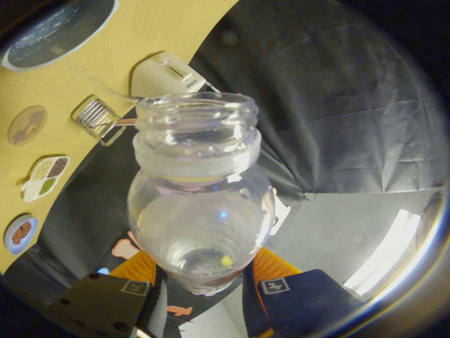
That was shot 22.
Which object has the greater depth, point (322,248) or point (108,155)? Point (322,248) is the farther one.
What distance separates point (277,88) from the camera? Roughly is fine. Close to 734mm.
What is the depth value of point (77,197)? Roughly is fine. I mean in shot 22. Estimated at 500mm.
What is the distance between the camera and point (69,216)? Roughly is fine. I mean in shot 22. I'd say 459mm.
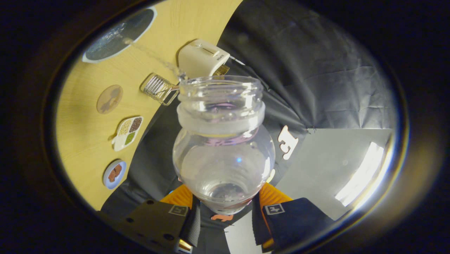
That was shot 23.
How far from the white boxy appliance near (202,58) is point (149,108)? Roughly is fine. Around 331mm.
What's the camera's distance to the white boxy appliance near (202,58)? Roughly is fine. Depth: 294mm.
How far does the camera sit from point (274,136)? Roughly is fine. Its depth is about 1003mm.
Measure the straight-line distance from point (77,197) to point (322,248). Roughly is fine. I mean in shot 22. Estimated: 1728mm.
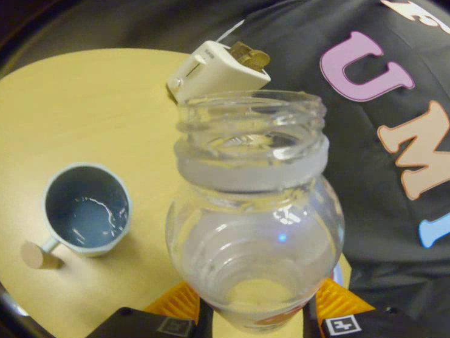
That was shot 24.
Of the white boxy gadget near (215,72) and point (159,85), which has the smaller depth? It's the white boxy gadget near (215,72).
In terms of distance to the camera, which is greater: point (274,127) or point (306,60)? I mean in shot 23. The more distant is point (274,127).
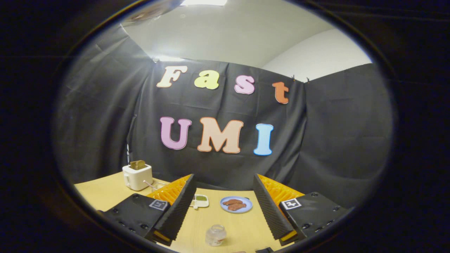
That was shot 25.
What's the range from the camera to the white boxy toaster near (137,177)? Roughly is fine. I'd estimate 467mm.
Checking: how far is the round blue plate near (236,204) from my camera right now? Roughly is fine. 532mm or so.
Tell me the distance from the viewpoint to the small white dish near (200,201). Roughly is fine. Approximately 526mm.
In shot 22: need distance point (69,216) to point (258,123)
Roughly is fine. It comes to 1153mm.
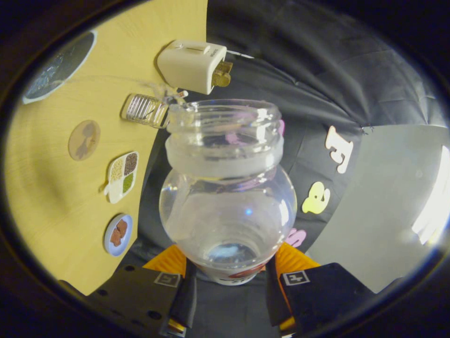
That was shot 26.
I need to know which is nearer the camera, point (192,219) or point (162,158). Pretty sure it's point (192,219).
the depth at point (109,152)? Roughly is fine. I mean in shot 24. The camera is 282mm from point (109,152).
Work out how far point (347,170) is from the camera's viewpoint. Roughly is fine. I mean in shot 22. 964mm or so.
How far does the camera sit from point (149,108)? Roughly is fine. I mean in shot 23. Depth: 421mm.
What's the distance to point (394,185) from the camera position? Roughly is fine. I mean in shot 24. It's about 539mm away.
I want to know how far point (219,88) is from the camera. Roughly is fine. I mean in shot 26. Its depth is about 738mm.
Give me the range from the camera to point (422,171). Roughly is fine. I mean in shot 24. 458mm, roughly.
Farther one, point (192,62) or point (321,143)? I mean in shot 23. point (321,143)
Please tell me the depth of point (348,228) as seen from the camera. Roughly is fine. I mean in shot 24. Depth: 676mm.
